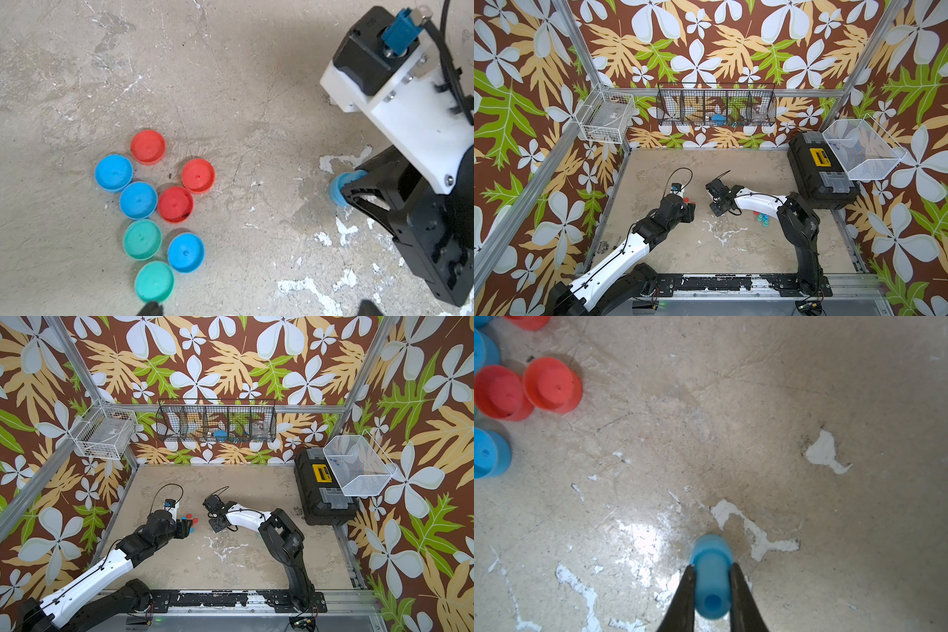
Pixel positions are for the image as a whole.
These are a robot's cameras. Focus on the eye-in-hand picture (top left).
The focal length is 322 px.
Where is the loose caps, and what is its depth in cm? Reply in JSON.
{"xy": [151, 203], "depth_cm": 24.0}
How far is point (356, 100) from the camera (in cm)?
18.2
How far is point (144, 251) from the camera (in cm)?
22.9
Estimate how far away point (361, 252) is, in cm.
27.6
